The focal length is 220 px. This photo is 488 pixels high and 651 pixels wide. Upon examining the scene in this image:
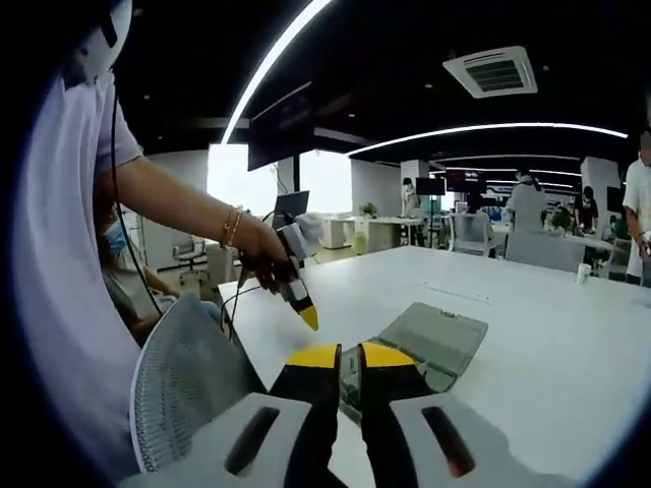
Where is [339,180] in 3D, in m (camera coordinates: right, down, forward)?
(-0.079, -1.823, 5.542)

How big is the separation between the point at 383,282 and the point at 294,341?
432 mm

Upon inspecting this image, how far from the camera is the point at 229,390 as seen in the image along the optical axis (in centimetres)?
20.2

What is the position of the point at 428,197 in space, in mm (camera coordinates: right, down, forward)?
(1750, -1031, 4020)

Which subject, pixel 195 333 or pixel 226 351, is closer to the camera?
pixel 195 333

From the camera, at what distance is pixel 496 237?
2.228 meters

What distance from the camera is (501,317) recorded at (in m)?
0.417

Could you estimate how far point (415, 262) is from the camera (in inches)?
39.24

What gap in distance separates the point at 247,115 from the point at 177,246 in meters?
2.619

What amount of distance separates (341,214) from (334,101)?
310.5 cm

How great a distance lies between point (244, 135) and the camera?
12.669ft

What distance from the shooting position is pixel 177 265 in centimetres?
358.2

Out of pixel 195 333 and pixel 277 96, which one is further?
pixel 277 96

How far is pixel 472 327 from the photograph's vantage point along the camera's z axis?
299mm

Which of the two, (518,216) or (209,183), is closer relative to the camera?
(518,216)

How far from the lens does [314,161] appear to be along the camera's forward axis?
510.4 cm

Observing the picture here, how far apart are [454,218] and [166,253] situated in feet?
16.662

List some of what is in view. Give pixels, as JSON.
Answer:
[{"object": "paper cup", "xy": [584, 275]}]
